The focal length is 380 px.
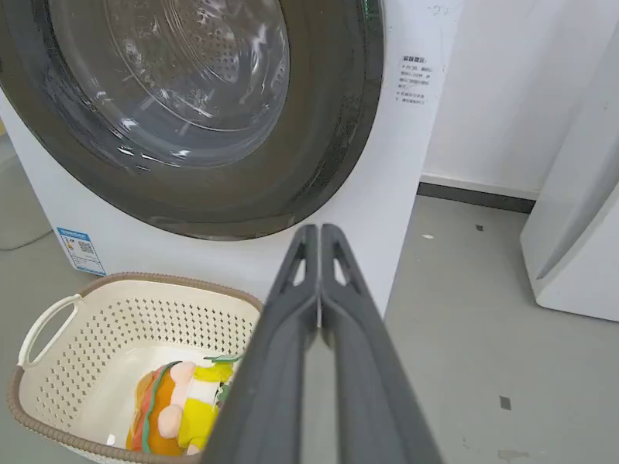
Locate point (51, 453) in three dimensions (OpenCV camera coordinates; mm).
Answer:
(-361, 310, 534)

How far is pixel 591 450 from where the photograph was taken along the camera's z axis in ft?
1.821

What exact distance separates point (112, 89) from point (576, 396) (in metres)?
0.847

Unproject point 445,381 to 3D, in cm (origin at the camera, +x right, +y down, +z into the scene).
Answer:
(22.5, 24.7, 63.7)

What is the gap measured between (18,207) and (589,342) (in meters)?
1.309

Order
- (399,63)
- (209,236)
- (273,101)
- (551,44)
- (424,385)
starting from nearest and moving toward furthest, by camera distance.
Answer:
(399,63) < (273,101) < (209,236) < (424,385) < (551,44)

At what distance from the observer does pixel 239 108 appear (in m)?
0.479

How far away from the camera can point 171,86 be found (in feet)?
1.610

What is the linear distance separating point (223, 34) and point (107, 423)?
56.0 centimetres

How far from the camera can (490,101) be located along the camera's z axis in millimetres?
837

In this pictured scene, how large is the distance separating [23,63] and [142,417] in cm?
46.2

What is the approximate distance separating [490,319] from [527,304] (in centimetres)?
9.5

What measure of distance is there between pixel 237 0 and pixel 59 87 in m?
0.263

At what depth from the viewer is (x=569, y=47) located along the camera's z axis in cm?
72.9

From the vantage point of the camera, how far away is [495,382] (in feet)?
2.098

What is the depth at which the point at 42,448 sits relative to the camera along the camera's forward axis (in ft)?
1.765

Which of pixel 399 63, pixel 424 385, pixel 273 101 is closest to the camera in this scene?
pixel 399 63

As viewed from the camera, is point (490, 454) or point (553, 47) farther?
point (553, 47)

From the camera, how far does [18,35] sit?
0.431 meters

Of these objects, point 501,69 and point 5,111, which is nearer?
point 5,111

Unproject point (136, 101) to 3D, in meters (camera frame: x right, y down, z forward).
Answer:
(-0.238, -0.181, 0.516)

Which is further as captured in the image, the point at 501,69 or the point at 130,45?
the point at 501,69

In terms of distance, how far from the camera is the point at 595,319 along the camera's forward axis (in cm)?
73.4
